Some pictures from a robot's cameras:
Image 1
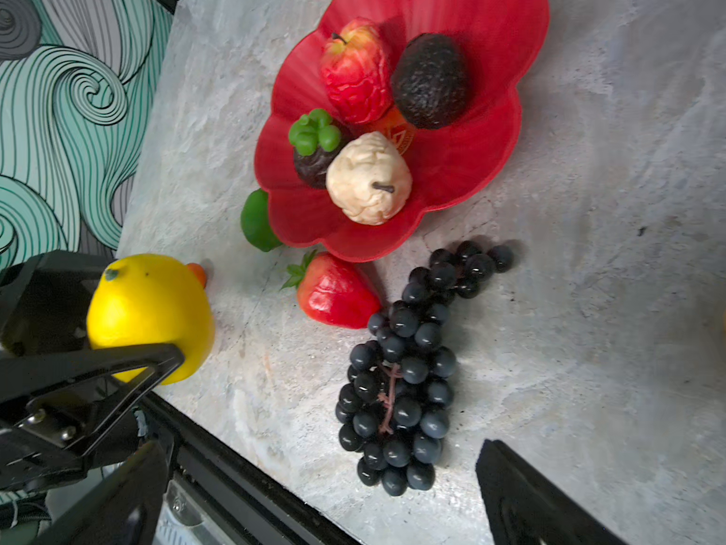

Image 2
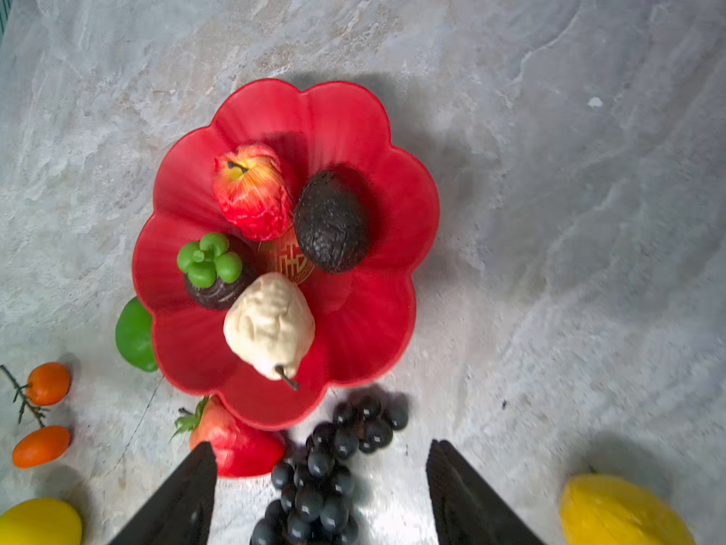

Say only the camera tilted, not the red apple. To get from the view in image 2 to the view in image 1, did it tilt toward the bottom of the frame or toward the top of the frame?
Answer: Toward the bottom of the frame.
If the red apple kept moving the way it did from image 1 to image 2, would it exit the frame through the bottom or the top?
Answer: The bottom.
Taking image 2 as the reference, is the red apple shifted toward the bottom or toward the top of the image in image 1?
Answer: Toward the top.
